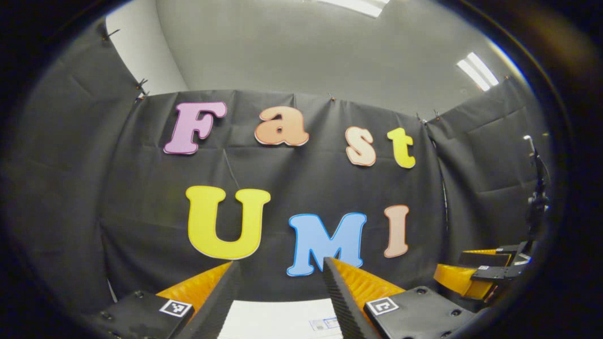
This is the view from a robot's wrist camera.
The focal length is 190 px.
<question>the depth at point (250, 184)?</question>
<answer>Along the camera's viewing axis, point (250, 184) is 29.0 inches out.</answer>
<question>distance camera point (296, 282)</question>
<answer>Point (296, 282) sits 24.4 inches from the camera.</answer>
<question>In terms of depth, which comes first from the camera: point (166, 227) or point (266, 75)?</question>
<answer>Between point (166, 227) and point (266, 75), the one more in the foreground is point (166, 227).</answer>
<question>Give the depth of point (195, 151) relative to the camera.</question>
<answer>The range from the camera to point (195, 151) is 28.7 inches.</answer>
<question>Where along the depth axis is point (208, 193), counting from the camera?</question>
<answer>From the lens, point (208, 193) is about 25.9 inches away.</answer>
